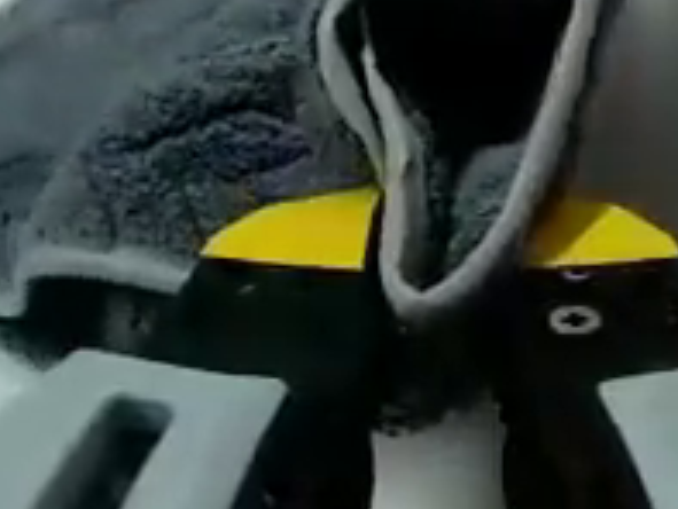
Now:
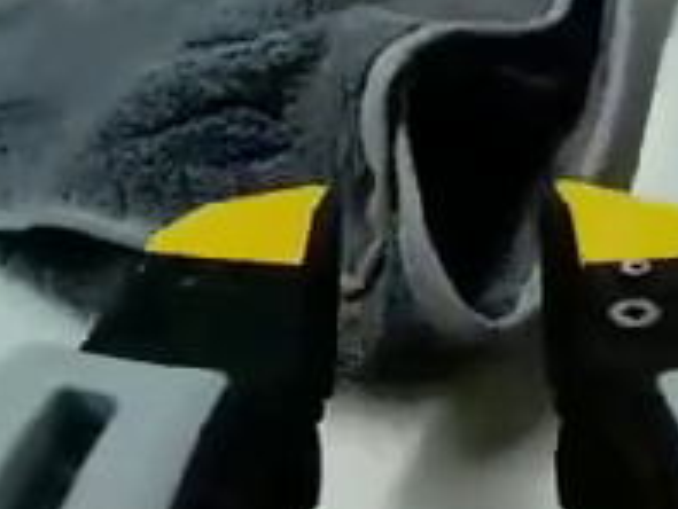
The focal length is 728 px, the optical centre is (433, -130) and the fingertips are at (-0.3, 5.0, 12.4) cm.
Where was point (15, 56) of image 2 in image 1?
[13, 101]
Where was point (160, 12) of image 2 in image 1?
[166, 36]
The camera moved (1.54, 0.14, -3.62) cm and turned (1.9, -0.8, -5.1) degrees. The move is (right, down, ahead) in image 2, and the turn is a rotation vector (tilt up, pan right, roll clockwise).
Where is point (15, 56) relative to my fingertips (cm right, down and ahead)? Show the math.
In image 1: (13, 101)
Lens distortion: large, but it mostly cancels out here
Without the rotation = (13, 101) rotated by (-1.9, 0.8, 5.1) degrees = (2, 88)
Shift in y = 88 − 56 = 32 px
Pixels from centre = 88 − (-130) = 218 px
Depth = (focal length × move down − pixels from centre × move ahead) / shift = (728 × 0.14 − 218 × (-3.62)) / 32 = (101.92 − (-789.16)) / 32 = 891.08 / 32 = 27.8 cm
Right of the camera ≈ -18.7 cm
Down from the camera ≈ 8.3 cm
Offset = (right, down, depth) − fingertips = (-18.7, 8.3, 27.8) − (-0.3, 5.0, 12.4) = (-18.4, 3.3, 15.4) cm
Would the fingertips close on that exact spot? no
